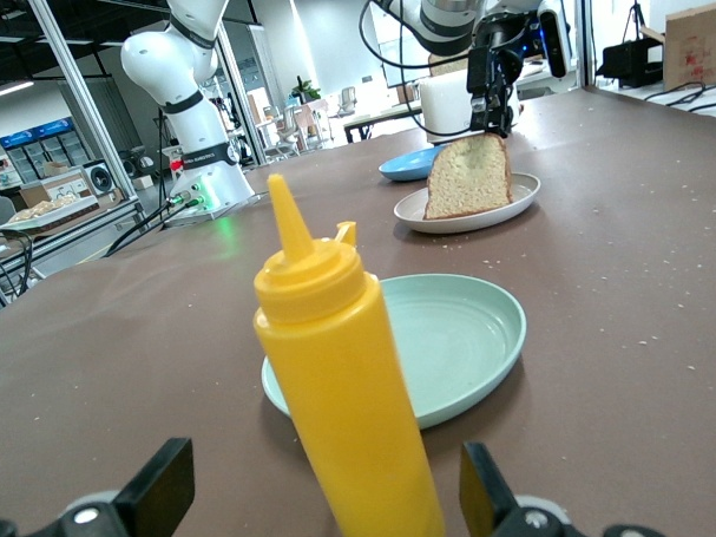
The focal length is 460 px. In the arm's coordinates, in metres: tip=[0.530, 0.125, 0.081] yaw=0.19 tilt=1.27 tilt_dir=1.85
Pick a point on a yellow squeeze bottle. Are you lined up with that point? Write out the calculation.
Yellow squeeze bottle: pixel (320, 321)
Spot straight below the gripper: (331, 451)
Gap right in the picture ≈ 0.012 m, after correcting for the viewing angle (in raw pixels, the point is left of the landing spot)
Gap up in the picture ≈ 0.003 m
Picture right, in the arm's axes = (cos(yaw), sin(yaw)) = (cos(0.19), sin(0.19)) = (0.982, 0.189)
Picture up, in the arm's axes = (-sin(yaw), cos(yaw)) = (-0.189, 0.982)
Move = gap right * picture right + gap up * picture up = 0.012 * (0.982, 0.189) + 0.003 * (-0.189, 0.982) = (0.011, 0.005) m
New position = tip + move = (0.530, 0.125) + (0.011, 0.005) = (0.541, 0.130) m
Distance to move = sqrt(0.011^2 + 0.005^2) = 0.012 m
Lined up (within 0.02 m)? 0.012 < 0.02, so yes
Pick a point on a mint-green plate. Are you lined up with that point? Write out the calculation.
Mint-green plate: pixel (459, 327)
Spot straight below the gripper: (331, 451)
Gap right in the picture ≈ 0.072 m
Gap up in the picture ≈ 0.194 m
Picture right, in the arm's axes = (cos(yaw), sin(yaw)) = (cos(0.19), sin(0.19)) = (0.982, 0.189)
Picture up, in the arm's axes = (-sin(yaw), cos(yaw)) = (-0.189, 0.982)
Move = gap right * picture right + gap up * picture up = 0.072 * (0.982, 0.189) + 0.194 * (-0.189, 0.982) = (0.034, 0.204) m
New position = tip + move = (0.530, 0.125) + (0.034, 0.204) = (0.564, 0.329) m
Distance to move = sqrt(0.034^2 + 0.204^2) = 0.207 m
Lined up (within 0.02 m)? 0.207 >= 0.02, so no
